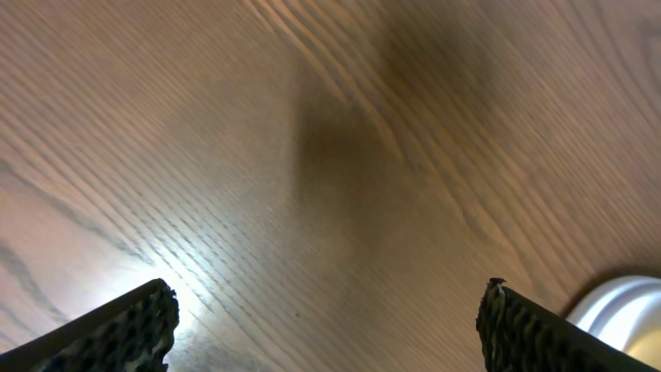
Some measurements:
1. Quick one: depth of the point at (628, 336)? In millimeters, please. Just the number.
254
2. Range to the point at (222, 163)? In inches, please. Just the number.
9.6
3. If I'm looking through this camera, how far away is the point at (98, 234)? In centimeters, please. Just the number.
23.1
